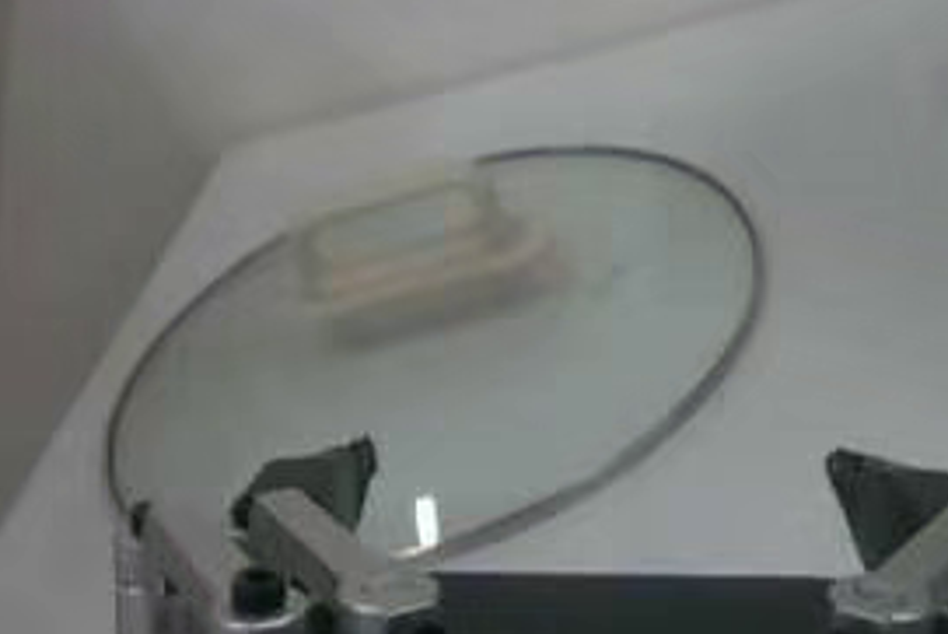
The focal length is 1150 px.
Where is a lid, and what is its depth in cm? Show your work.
Location: (498, 324)
Opposite edges: (108, 480), (756, 257)
Size in the image = √((756 − 108)² + (480 − 257)²) = 685 px
Real size ≈ 27.3 cm
Depth = focal length × real size / size in the image = 1150 × 27.3 / 685 = 45.8 cm
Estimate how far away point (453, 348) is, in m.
0.463
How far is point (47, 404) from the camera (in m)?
0.854
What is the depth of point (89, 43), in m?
0.732
